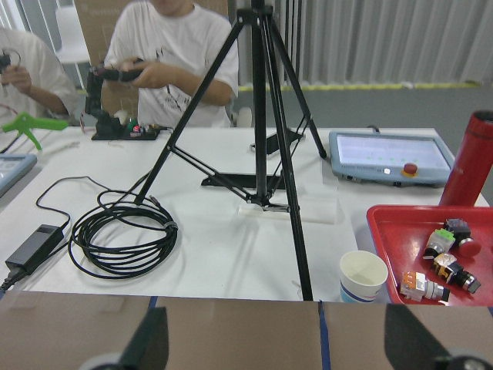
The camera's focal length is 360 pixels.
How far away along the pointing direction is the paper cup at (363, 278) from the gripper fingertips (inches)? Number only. 14.5
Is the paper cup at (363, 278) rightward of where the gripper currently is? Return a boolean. true
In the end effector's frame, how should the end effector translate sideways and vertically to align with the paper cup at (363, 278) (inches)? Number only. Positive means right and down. (6.3, 4.9)
